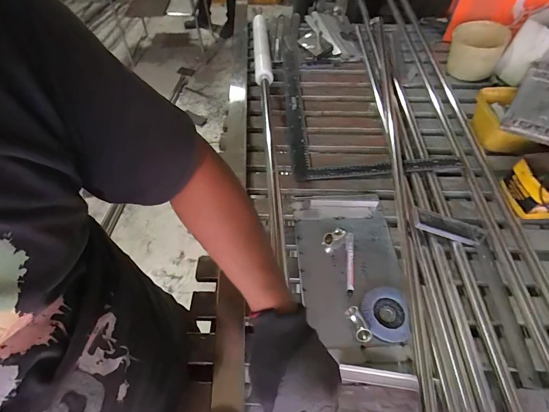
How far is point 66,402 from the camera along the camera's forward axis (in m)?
0.26

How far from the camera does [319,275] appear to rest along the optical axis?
620 millimetres

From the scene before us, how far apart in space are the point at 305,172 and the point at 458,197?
36.2 cm

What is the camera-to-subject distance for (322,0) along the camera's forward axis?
76.46 inches

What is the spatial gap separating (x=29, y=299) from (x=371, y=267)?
549 mm

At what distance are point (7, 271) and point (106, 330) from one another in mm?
120

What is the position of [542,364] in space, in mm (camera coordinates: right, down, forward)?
(444, 263, 522)

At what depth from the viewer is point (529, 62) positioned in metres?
0.88

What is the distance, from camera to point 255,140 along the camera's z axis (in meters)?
0.87

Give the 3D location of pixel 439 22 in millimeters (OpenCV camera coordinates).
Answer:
(582, -647, 1111)

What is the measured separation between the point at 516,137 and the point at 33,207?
91.1cm

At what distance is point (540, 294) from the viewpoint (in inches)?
23.06

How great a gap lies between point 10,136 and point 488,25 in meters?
1.10

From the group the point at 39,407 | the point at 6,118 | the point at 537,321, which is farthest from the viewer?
the point at 537,321

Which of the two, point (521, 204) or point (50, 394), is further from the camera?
point (521, 204)

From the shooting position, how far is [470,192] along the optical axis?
0.73 metres

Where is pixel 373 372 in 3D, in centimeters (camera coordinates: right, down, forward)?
(15.9, 26.9, 50.9)

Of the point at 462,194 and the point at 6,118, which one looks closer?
the point at 6,118

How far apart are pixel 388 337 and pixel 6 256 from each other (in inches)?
21.20

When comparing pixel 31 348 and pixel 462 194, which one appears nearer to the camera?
pixel 31 348

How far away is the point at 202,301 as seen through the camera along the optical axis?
590 millimetres

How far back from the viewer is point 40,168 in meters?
0.22

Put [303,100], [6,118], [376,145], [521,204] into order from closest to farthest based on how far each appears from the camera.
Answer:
[6,118]
[521,204]
[376,145]
[303,100]
